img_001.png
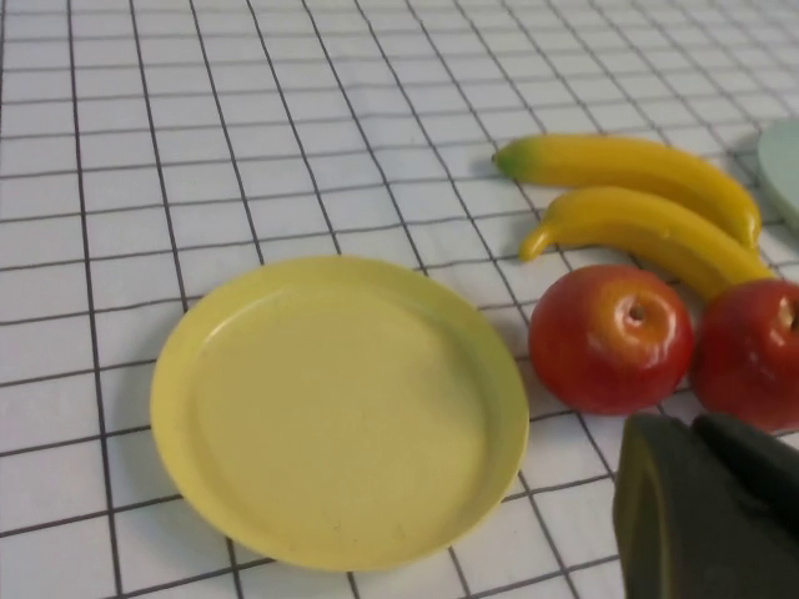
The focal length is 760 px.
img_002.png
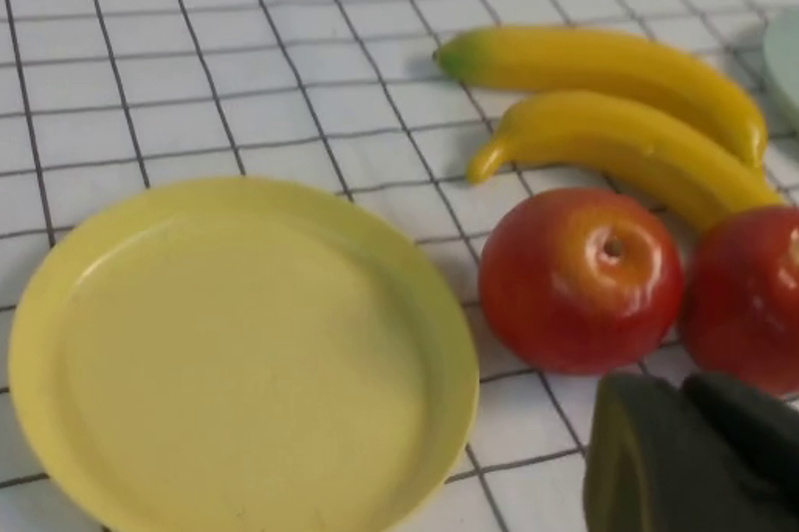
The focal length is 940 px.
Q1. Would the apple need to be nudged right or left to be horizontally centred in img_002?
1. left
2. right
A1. 1

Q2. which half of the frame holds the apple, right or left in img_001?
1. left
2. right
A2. 2

